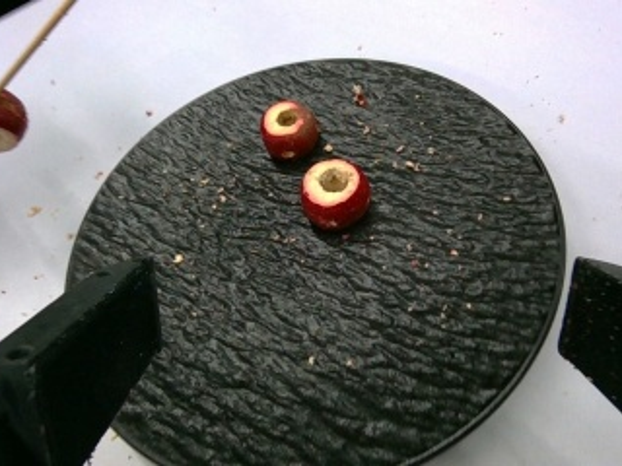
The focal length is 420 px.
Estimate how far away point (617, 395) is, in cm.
7.8
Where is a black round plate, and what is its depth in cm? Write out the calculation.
Pixel: (352, 338)
Endpoints: (70, 261), (562, 261)
Span in pixels = 562 - 70 = 492 px
True span ~ 20.4 cm
Distance = focal length * true span / span in pixels = 420 * 20.4 / 492 = 17.4 cm
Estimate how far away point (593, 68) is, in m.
0.23
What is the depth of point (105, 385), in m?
0.07
